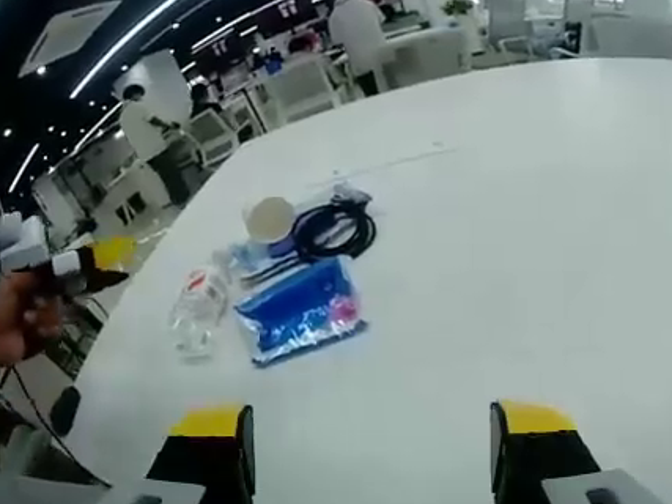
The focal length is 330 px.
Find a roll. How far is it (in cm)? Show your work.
Position in the image: (273, 222)
Endpoints: (269, 197), (269, 241)
Size in the image = 241 - 197 = 44 px
Real size ≈ 6.3 cm
Depth = focal length · real size / size in the image = 330 · 6.3 / 44 = 47.2 cm
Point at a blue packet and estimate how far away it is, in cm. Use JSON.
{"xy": [302, 312], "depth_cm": 34.2}
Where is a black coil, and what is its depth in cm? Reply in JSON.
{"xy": [336, 229], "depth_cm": 45.7}
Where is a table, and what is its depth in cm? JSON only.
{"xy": [616, 210], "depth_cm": 31.1}
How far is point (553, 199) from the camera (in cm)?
36.3
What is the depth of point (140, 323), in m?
0.480
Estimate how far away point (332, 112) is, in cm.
102.0
